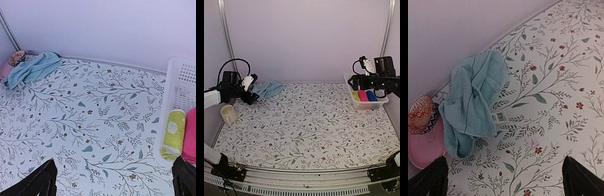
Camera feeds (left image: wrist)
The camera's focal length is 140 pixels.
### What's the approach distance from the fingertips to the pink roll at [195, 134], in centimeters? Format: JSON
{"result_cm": 17.3}

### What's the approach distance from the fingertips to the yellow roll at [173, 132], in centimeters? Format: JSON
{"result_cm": 18.9}

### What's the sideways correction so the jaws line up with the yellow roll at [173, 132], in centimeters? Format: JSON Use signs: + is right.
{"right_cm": 15.3}

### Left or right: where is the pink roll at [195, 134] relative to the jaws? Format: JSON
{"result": "right"}

